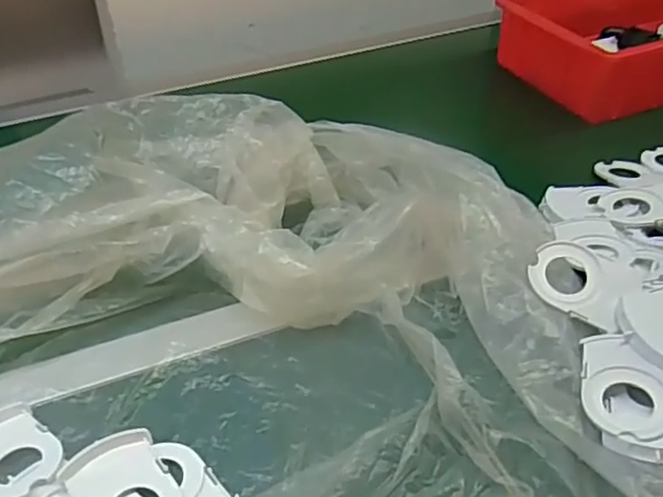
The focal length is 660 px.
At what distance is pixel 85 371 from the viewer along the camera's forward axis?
18.68 inches

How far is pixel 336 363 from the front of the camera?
0.473m

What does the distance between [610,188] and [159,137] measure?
400mm

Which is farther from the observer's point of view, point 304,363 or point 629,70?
point 629,70

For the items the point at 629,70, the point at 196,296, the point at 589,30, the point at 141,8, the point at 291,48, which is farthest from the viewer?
the point at 291,48

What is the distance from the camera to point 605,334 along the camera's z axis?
45.2cm

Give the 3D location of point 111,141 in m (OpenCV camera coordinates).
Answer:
(-0.185, -0.090, 0.548)

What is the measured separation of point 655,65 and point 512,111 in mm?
228

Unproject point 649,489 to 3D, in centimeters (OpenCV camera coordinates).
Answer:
(17.7, 13.5, 37.1)

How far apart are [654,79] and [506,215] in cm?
33.9

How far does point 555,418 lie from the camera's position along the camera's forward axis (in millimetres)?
423

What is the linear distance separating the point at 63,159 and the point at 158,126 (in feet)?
0.329

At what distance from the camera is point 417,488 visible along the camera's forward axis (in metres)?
0.390

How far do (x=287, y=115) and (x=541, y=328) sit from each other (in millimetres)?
264

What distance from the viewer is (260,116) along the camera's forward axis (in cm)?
55.9

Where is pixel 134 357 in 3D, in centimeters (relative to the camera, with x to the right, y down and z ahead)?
(-14.6, 8.1, 48.3)

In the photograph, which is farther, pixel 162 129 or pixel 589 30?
pixel 589 30

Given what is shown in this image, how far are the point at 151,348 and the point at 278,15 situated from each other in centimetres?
88.7

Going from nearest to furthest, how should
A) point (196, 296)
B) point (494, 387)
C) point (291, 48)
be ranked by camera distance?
point (494, 387)
point (196, 296)
point (291, 48)

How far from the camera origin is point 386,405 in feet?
1.462

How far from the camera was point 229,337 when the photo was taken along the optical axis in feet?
1.620

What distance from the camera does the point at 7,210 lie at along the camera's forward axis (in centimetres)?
46.3

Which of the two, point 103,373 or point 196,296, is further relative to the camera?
point 196,296
